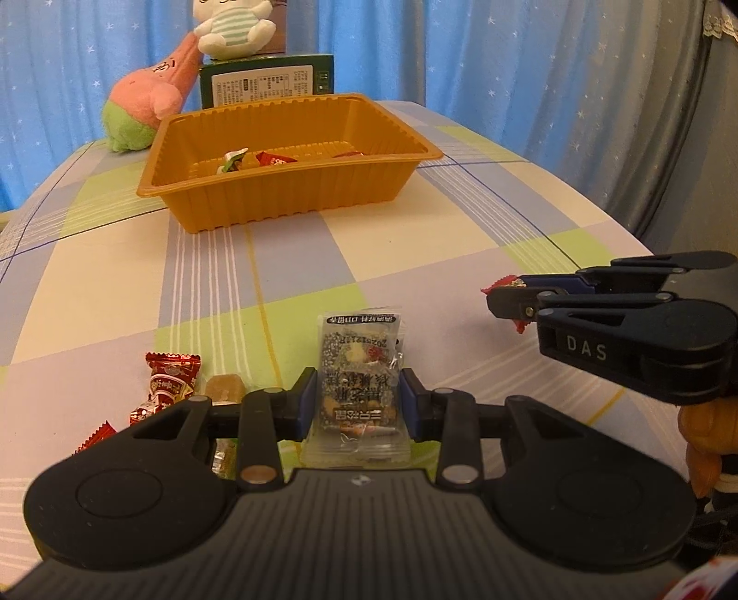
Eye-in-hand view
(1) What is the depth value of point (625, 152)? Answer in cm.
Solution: 80.3 centimeters.
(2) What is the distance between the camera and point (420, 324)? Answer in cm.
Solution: 23.0 centimeters.
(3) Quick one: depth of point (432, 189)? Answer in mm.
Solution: 379 millimeters.
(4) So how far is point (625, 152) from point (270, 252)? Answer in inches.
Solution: 45.4 inches.
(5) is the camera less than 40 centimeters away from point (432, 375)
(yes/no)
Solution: Yes.
